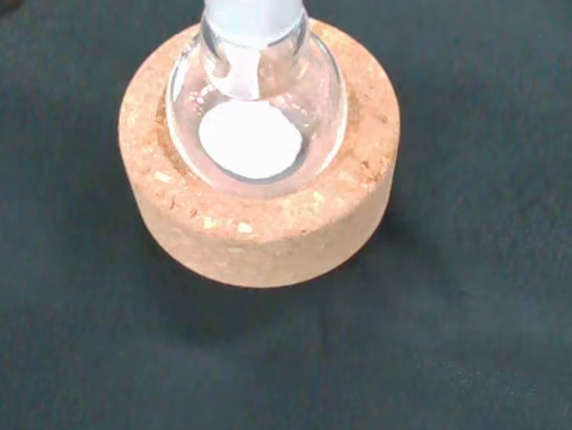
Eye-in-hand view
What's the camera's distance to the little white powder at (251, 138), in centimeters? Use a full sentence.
Seen from the camera, the little white powder at (251, 138) lies at a depth of 22.9 centimeters.

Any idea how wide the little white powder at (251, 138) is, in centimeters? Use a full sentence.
The little white powder at (251, 138) has a width of 2.8 centimeters.

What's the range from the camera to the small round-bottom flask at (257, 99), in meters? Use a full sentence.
The small round-bottom flask at (257, 99) appears at a camera distance of 0.221 meters.

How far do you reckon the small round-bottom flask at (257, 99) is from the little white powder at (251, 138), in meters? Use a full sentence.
In the real scene, the small round-bottom flask at (257, 99) and the little white powder at (251, 138) are separated by 0.012 meters, point to point.

